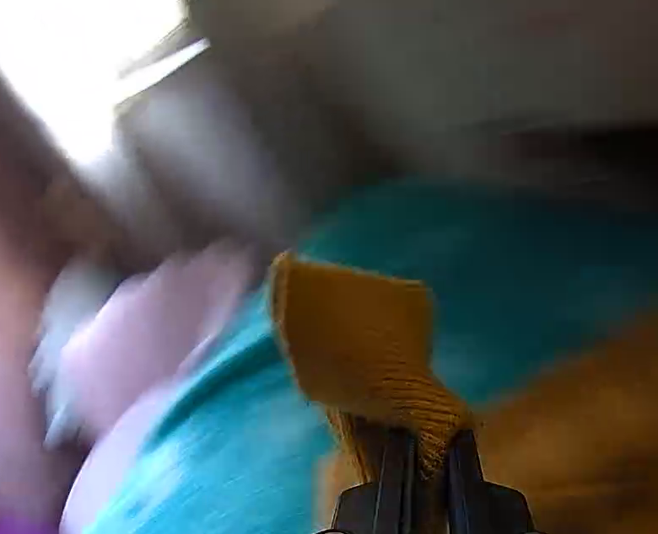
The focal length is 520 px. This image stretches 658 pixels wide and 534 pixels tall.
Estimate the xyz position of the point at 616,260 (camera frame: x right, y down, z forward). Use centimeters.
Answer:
(16.5, -0.6, 26.7)

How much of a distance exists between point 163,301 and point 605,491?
0.881 metres

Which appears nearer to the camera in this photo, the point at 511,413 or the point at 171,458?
the point at 511,413

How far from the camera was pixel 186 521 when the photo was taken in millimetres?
292

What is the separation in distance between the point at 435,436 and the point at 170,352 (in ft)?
2.984

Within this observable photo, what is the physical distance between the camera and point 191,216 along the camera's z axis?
37.19 inches

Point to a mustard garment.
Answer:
(362, 338)

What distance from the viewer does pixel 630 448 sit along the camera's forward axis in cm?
18.3

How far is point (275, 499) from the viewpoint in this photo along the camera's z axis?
27.2 cm

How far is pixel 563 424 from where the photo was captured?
0.689 feet

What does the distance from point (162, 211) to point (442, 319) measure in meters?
0.807

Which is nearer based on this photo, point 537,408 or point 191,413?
point 537,408

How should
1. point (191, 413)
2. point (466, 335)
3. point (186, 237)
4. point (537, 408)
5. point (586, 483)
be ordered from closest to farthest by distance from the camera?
point (586, 483) → point (537, 408) → point (466, 335) → point (191, 413) → point (186, 237)

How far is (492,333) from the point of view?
27.9 cm

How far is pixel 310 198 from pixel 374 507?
0.412 metres

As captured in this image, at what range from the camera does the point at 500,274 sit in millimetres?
305

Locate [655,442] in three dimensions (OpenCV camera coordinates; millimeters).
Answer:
(136, 75, 179)

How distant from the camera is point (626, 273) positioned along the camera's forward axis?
258 mm
